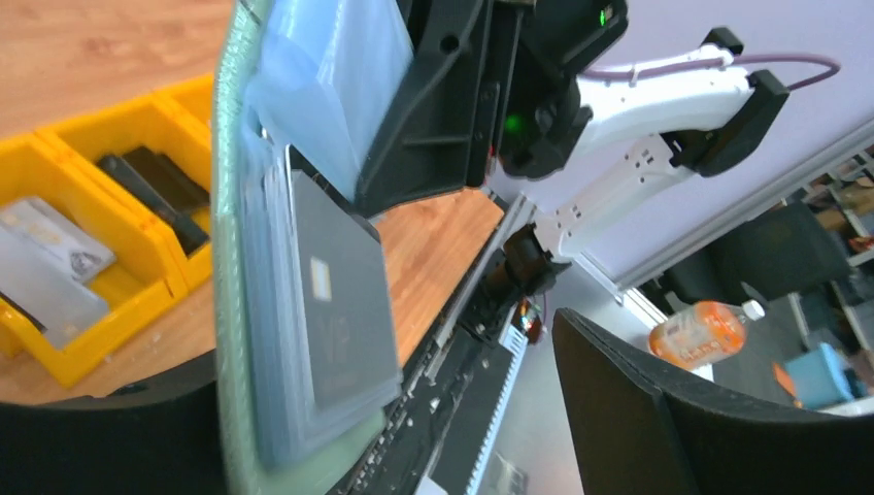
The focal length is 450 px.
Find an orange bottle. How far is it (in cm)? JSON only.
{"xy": [699, 337], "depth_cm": 82.0}
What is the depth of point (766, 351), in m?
3.621
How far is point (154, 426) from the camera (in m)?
0.056
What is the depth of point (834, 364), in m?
3.436
